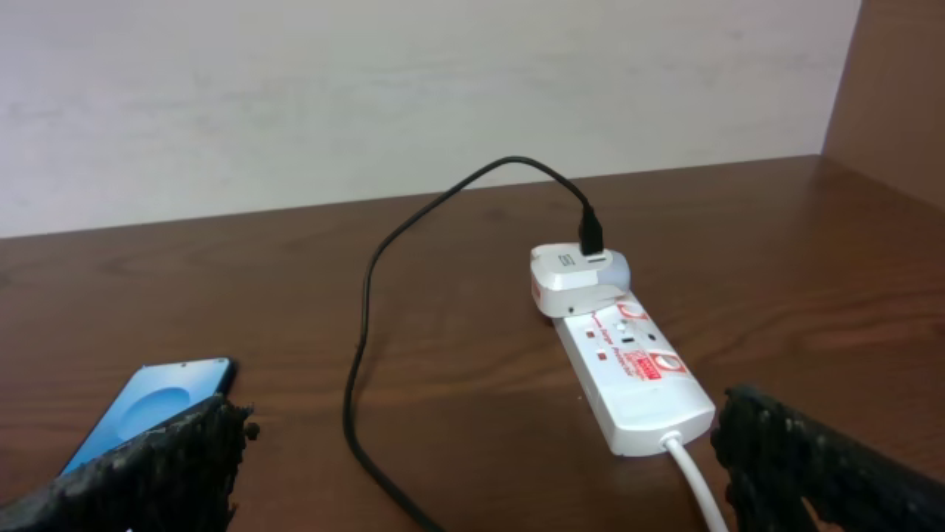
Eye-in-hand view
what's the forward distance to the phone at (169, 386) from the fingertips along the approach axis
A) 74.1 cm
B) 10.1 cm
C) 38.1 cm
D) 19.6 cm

D)

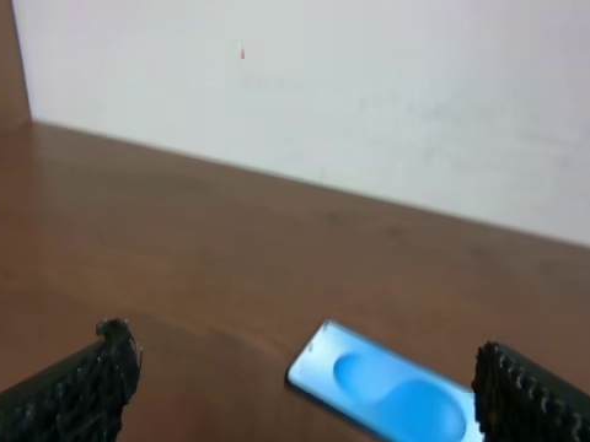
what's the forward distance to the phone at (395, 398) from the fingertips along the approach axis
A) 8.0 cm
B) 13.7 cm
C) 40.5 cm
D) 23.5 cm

B)

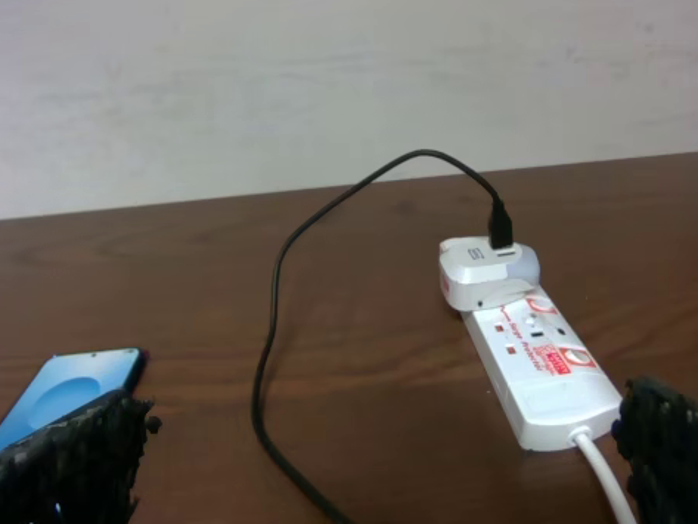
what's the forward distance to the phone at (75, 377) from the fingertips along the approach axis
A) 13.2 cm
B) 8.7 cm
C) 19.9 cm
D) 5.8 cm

C)

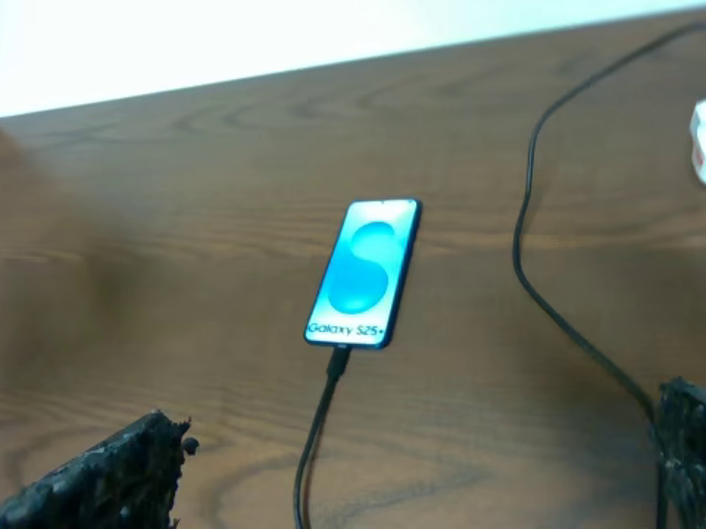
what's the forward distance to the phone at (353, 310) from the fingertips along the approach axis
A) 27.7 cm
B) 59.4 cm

A)

